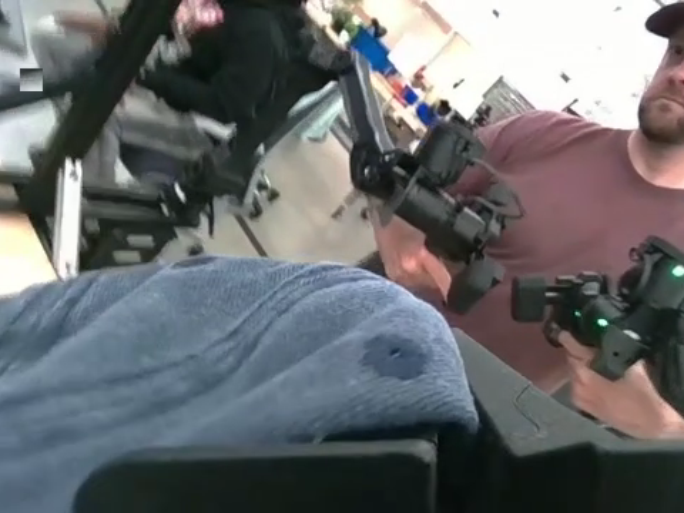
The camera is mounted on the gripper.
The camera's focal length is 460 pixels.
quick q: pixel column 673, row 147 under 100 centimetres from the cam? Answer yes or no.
yes
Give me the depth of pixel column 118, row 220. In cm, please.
76.6 centimetres
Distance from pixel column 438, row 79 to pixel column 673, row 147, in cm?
342.4 centimetres
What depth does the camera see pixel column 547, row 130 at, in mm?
759 millimetres
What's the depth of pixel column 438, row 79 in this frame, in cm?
378.7 centimetres
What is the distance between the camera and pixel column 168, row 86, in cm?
146.9 centimetres
